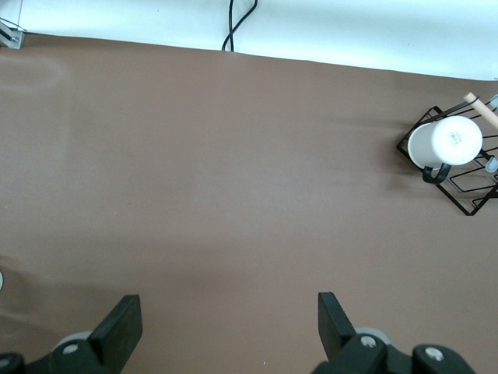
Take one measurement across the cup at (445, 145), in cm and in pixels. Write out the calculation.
Real size ≈ 8.7 cm
Edges: (432, 122), (457, 164)
Size in pixels = sqrt((457 - 432)^2 + (164 - 122)^2) = 49 px
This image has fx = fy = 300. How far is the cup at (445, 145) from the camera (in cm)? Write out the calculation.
Depth = focal length * real size / size in pixels = 300 * 8.7 / 49 = 53.3 cm
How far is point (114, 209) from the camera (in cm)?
63.5
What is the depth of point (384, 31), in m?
0.684
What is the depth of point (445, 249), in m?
0.655
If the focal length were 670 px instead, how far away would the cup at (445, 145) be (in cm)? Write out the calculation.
Depth = focal length * real size / size in pixels = 670 * 8.7 / 49 = 119.0 cm
